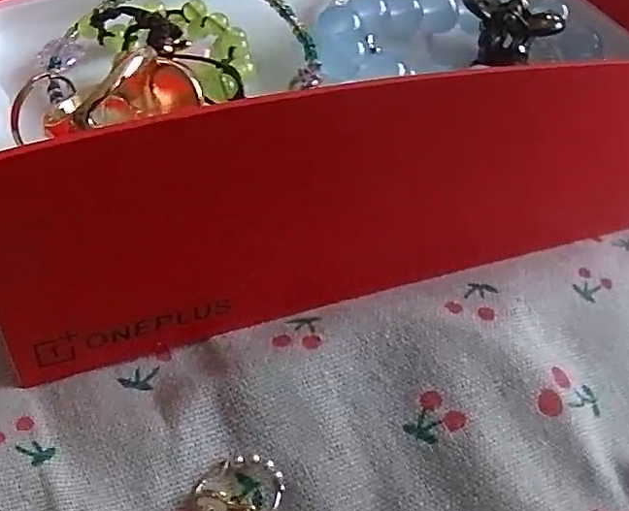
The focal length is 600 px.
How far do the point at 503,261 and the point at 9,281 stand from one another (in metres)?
0.11

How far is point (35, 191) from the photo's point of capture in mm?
105

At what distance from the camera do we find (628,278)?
17.3 centimetres

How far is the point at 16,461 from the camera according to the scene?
11.8 centimetres

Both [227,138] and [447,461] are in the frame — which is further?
[447,461]

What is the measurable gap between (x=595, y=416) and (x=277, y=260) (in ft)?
0.25

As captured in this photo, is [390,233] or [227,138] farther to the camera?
[390,233]

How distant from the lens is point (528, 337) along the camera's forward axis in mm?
156

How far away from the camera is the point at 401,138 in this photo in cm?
13.0

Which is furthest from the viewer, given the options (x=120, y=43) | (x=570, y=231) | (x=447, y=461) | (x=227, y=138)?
(x=570, y=231)

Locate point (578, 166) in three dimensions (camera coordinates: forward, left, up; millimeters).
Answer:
(158, -61, 22)

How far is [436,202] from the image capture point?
146 mm

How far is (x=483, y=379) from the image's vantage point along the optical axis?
14.7 cm

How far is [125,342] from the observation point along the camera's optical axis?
0.448ft

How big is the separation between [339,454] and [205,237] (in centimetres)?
4.9

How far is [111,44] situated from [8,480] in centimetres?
9.8

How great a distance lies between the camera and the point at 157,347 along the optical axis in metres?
0.14

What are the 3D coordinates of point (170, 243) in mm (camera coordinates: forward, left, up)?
(124, 25, 2)

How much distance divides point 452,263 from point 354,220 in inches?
1.34

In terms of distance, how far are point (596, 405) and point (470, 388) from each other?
0.03m

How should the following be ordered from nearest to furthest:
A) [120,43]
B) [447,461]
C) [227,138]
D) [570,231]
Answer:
1. [227,138]
2. [447,461]
3. [120,43]
4. [570,231]

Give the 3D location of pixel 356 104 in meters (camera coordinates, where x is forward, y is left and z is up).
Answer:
(0.120, -0.007, 0.026)

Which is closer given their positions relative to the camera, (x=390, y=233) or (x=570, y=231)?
(x=390, y=233)
